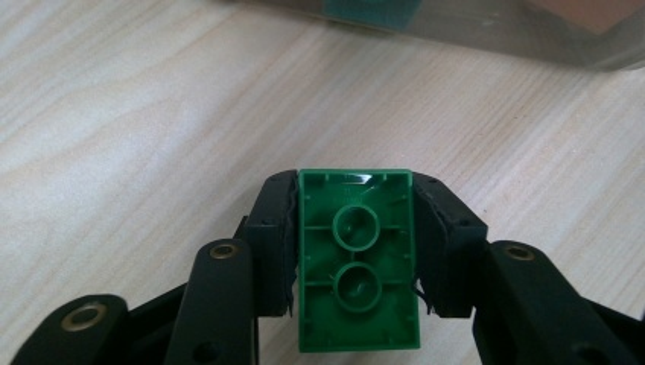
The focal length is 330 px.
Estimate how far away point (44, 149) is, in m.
0.11
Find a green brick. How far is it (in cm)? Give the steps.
Pixel: (359, 307)
Opposite edges: (300, 261), (414, 259)
Apparent span = sqrt((414 - 300)^2 + (261 - 259)^2) = 114 px
Real span: about 3.0 cm
Depth = focal length * real span / apparent span = 330 * 3.0 / 114 = 8.7 cm
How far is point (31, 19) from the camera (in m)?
0.12
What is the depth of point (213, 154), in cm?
11.5
